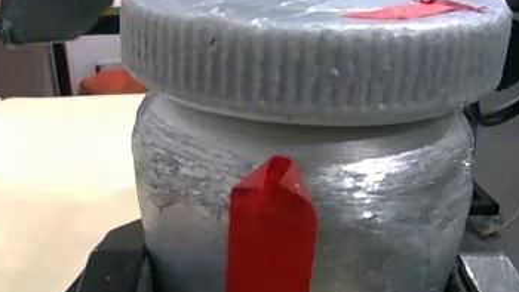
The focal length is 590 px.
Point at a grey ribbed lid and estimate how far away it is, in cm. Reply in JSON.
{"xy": [255, 43], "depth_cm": 5.8}
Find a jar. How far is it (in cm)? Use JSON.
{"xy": [304, 65], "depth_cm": 5.8}
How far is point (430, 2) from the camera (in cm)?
7.0
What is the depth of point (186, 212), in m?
0.068
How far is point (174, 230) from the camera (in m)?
0.070
